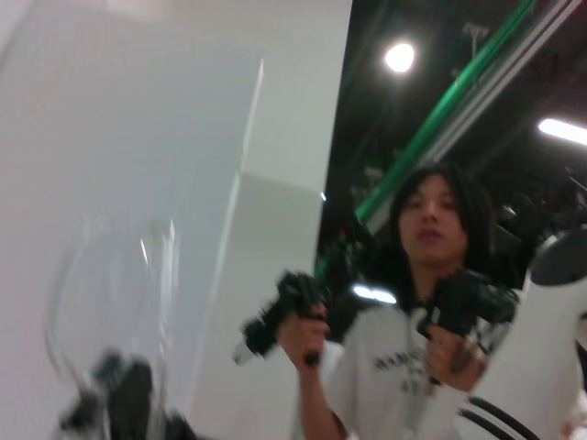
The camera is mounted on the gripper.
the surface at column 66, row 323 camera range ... 73.6 cm
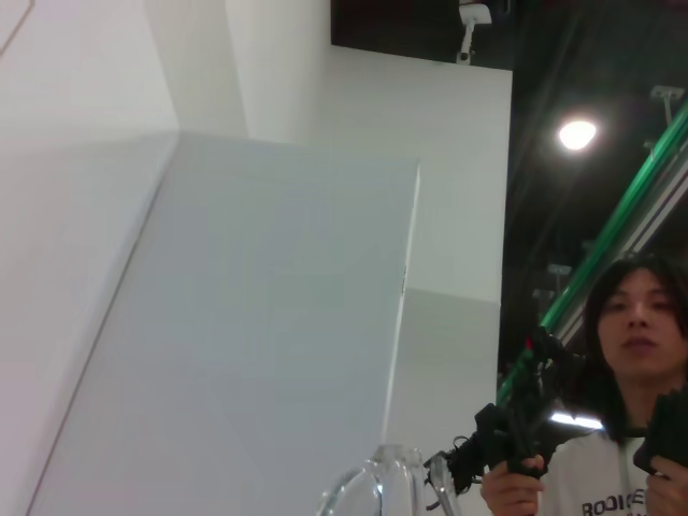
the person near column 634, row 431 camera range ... 100.7 cm
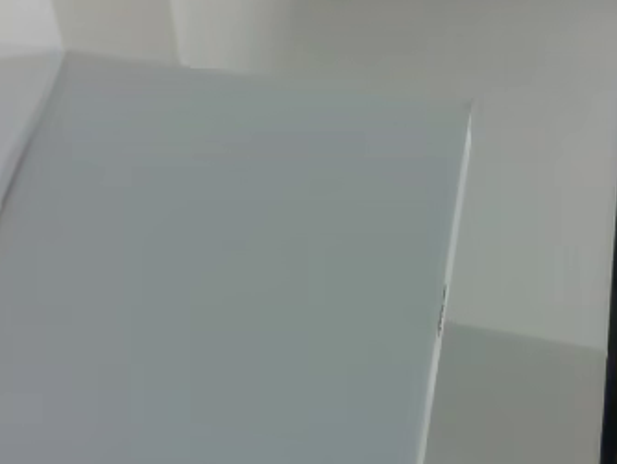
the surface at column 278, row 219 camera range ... 97.5 cm
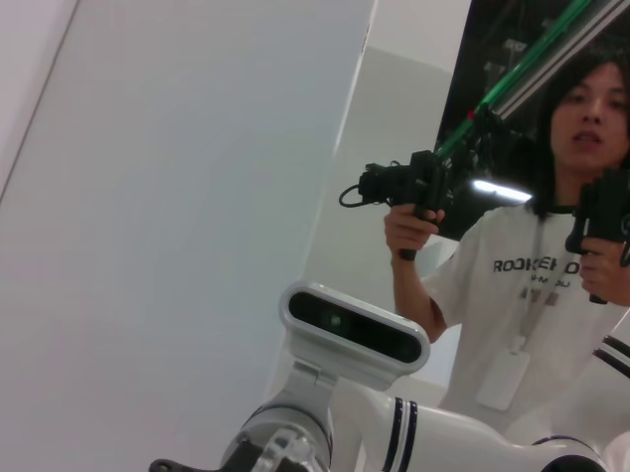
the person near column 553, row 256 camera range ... 92.0 cm
